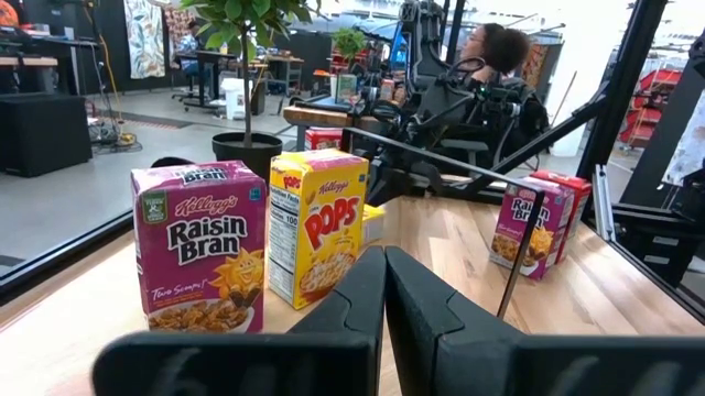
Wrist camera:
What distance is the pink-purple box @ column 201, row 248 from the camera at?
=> about 226 millimeters
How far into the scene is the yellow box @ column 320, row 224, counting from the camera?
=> about 295 millimeters
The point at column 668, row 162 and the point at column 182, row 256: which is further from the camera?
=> the point at column 668, row 162
